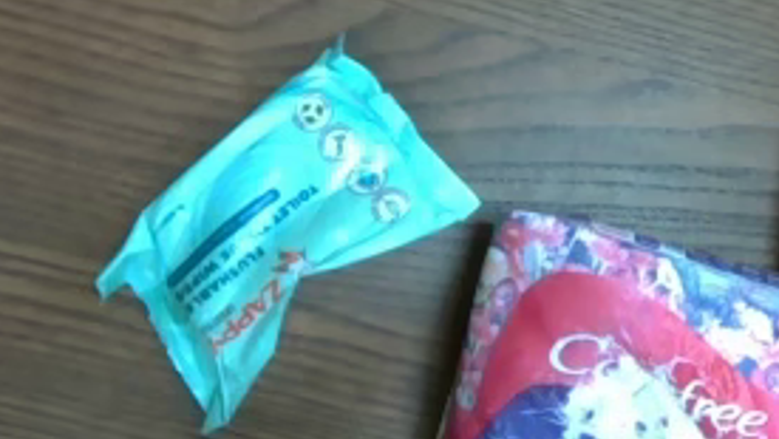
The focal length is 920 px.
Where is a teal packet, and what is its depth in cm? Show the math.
Position in the image: (324, 188)
Opposite edges: (160, 336), (408, 121)
Size in the image = sqrt((408 - 160)^2 + (336 - 121)^2) = 328 px
True size: about 12.0 cm
Depth = focal length * true size / size in the image = 920 * 12.0 / 328 = 33.7 cm
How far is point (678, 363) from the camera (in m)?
0.305
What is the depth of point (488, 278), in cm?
31.4
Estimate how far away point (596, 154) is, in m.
0.376
